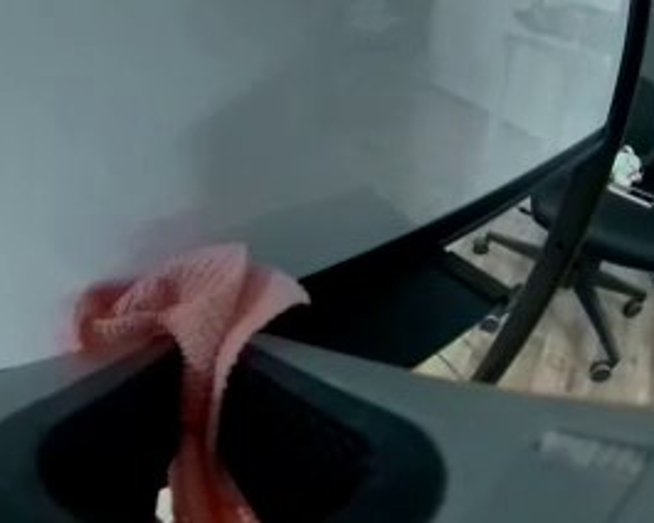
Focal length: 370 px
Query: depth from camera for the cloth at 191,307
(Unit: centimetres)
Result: It's 10.3 cm away.
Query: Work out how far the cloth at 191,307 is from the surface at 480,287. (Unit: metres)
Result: Looks like 0.140 m.
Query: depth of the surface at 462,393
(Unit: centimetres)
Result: The surface at 462,393 sits about 8.2 cm away.
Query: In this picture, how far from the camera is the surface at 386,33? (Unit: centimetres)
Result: Its depth is about 11.5 cm.
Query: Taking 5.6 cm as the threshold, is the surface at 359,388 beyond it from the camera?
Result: yes
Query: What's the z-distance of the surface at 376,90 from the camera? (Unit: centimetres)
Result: The surface at 376,90 sits about 12.6 cm away.
